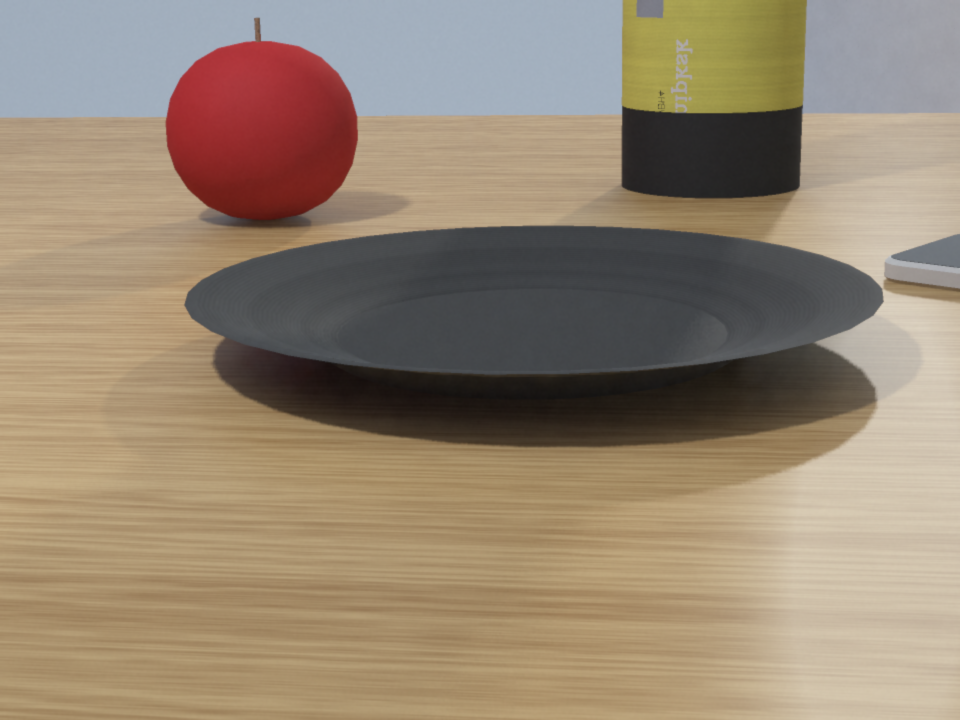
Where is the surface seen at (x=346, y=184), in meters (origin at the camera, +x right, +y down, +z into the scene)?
(-0.069, -0.090, 0.788)

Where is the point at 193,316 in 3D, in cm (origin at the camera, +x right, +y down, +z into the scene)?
(-7.9, -1.2, 42.2)

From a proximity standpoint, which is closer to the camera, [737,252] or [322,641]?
[322,641]

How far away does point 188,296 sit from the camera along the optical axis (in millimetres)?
447

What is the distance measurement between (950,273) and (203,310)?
0.253 m

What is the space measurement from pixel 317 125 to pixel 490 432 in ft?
1.003

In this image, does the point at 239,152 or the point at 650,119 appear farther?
the point at 650,119

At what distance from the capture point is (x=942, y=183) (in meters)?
0.757

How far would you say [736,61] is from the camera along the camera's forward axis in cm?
70.7

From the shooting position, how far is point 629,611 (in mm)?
272

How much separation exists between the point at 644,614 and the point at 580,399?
135 millimetres

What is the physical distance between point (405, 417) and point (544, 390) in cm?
3.7

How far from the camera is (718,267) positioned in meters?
0.505

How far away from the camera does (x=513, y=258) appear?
53.1cm

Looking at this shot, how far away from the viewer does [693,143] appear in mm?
719

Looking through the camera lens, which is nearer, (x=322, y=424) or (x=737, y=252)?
(x=322, y=424)

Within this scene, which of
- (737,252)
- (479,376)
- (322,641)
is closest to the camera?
(322,641)

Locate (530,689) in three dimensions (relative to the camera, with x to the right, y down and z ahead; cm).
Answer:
(0.8, 5.2, 24.4)

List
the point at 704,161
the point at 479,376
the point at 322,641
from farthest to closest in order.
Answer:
the point at 704,161
the point at 479,376
the point at 322,641

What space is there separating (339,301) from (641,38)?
0.298 m

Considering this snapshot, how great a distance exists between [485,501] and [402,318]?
0.157 metres

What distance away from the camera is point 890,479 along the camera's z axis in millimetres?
337

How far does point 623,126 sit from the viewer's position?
75.3 centimetres
